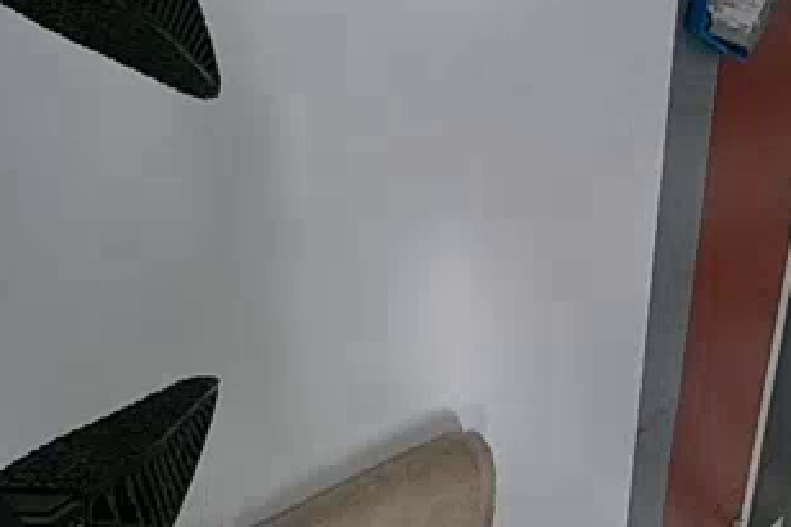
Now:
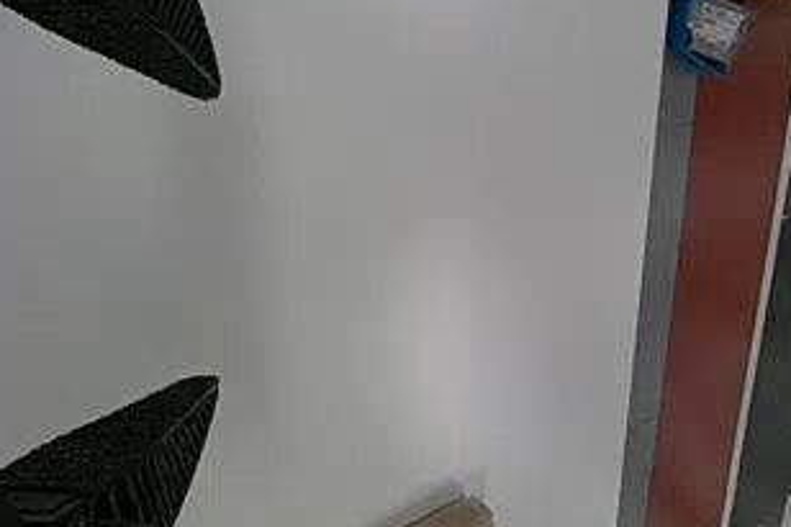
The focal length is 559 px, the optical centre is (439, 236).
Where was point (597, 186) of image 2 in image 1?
[604, 182]
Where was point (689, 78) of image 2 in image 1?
[710, 63]
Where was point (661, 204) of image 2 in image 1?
[680, 192]
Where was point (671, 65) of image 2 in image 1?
[690, 51]
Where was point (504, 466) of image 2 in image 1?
[510, 466]
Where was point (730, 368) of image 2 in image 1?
[751, 358]
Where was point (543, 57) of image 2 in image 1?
[546, 52]
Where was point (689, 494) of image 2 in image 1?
[709, 485]
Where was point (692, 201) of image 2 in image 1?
[712, 189]
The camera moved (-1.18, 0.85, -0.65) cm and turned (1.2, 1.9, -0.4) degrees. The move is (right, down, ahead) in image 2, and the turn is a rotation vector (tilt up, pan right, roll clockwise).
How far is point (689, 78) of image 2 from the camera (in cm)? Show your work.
In image 1: (710, 63)
Lens distortion: small
Without the rotation = (710, 63) rotated by (-1.2, -1.9, 0.4) degrees = (687, 80)
Disparity in x = 687 - 689 = -2 px, too small to triangulate
Depth by eye: about 198.7 cm
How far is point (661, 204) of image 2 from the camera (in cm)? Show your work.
In image 1: (680, 192)
Lens distortion: small
Without the rotation = (680, 192) rotated by (-1.2, -1.9, 0.4) degrees = (658, 206)
Disparity in x = 658 - 661 = -3 px, too small to triangulate
Depth by eye: about 205.9 cm
